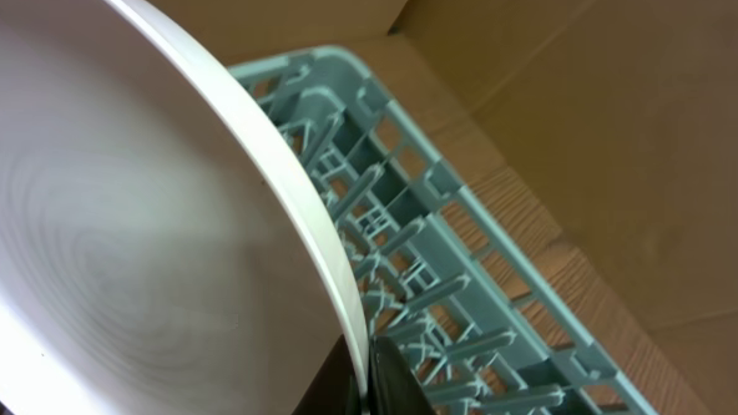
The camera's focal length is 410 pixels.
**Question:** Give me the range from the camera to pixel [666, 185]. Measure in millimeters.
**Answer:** 460mm

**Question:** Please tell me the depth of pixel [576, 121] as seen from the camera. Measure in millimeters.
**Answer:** 503mm

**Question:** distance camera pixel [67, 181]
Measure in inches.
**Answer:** 4.3in

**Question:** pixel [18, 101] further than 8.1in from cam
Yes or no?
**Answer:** no

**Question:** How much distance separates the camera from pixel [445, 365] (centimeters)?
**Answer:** 34.6cm

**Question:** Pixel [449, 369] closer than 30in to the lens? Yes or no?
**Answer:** yes

